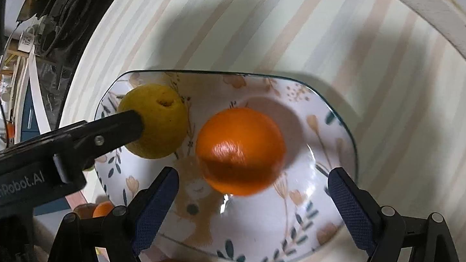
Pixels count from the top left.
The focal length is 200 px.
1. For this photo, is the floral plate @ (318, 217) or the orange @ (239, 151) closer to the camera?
The orange.
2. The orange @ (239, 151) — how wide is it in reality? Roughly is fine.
6 cm.
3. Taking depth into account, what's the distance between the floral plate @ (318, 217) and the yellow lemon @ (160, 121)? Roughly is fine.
14 cm.
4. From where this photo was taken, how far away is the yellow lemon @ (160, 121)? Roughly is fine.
13 cm.
